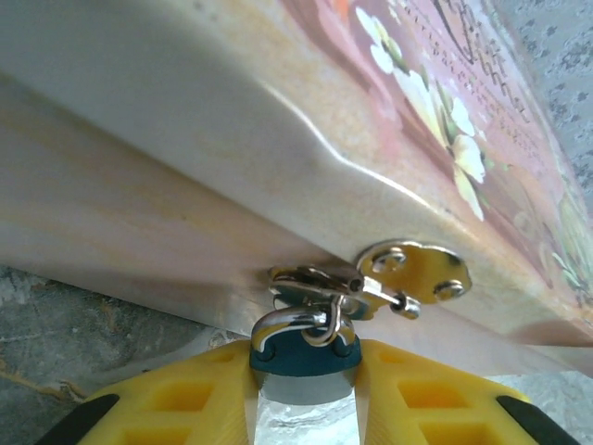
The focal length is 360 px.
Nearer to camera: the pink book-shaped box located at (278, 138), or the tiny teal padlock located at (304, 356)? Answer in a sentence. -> Of the pink book-shaped box located at (278, 138) and the tiny teal padlock located at (304, 356), the lower depth value goes to the pink book-shaped box.
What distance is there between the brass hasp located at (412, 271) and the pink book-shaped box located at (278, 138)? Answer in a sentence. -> distance from the brass hasp located at (412, 271) to the pink book-shaped box located at (278, 138) is roughly 1.3 in
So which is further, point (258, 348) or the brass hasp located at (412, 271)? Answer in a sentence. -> Between point (258, 348) and the brass hasp located at (412, 271), the object deeper in the scene is point (258, 348).
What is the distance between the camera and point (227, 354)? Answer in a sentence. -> The distance from the camera to point (227, 354) comes out to 3.2 in.
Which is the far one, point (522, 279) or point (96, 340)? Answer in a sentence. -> As for point (522, 279) and point (96, 340), the farther away is point (96, 340).
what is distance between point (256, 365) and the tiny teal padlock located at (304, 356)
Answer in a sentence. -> Measured in 3D, the distance from point (256, 365) to the tiny teal padlock located at (304, 356) is 0.4 in.
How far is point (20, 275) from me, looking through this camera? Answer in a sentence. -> The distance from the camera to point (20, 275) comes out to 3.5 in.
